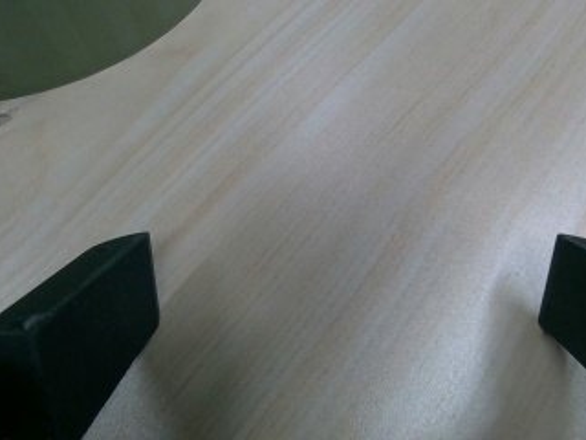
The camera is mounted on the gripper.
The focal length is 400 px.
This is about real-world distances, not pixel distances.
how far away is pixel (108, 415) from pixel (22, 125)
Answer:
Close to 9.4 centimeters.
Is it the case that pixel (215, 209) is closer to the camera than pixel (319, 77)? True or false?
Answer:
true
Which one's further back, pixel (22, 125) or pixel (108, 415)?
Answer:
That's pixel (22, 125).
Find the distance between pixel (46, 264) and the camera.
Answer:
It's 10.8 centimeters away.
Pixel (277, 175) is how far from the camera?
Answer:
Somewhere near 11.7 centimeters.
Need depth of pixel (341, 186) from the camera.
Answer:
Maybe 11.4 centimeters.
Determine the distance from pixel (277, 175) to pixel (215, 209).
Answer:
About 2.1 centimeters apart.
